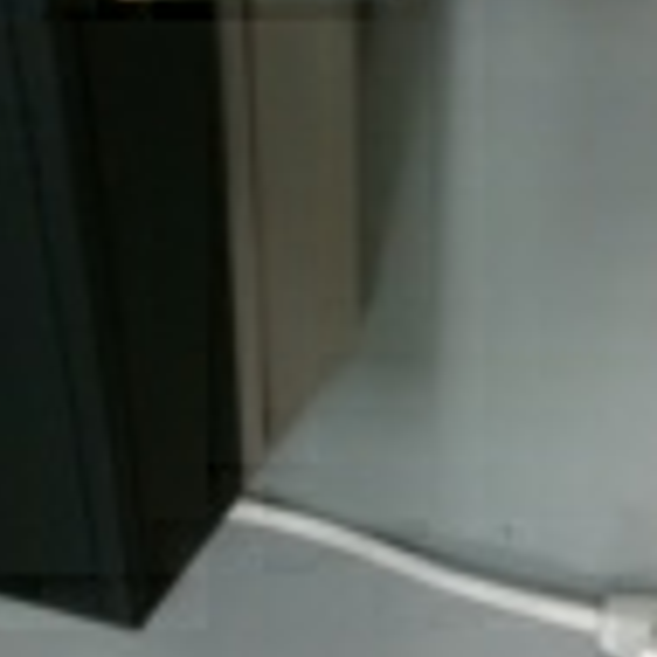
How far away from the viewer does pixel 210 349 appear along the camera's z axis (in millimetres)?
195

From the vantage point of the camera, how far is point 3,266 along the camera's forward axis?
0.513 feet

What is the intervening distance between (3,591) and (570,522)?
0.496 ft

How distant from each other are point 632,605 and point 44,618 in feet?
0.69

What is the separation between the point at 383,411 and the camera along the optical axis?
28.3 centimetres

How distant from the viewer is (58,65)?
14.1 cm

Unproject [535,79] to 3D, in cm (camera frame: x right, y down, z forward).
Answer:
(4.6, -5.6, 23.4)

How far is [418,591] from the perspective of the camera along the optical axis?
31.0 cm

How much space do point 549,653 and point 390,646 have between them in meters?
0.05

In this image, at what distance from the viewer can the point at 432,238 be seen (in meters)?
0.26

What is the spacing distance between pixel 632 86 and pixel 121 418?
0.435 ft

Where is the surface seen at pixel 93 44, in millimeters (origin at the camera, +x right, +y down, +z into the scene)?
(-32, -38, 146)

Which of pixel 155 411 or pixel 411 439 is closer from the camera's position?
pixel 155 411

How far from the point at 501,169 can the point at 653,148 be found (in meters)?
0.04

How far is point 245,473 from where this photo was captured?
0.22m

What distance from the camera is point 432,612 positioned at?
1.021 feet

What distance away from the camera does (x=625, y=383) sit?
255mm

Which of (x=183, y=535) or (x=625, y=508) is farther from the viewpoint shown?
(x=625, y=508)

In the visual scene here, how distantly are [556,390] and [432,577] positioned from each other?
0.07 meters

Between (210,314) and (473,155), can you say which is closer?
(210,314)

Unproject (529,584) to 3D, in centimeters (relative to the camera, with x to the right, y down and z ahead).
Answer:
(5.6, 7.2, 28.9)
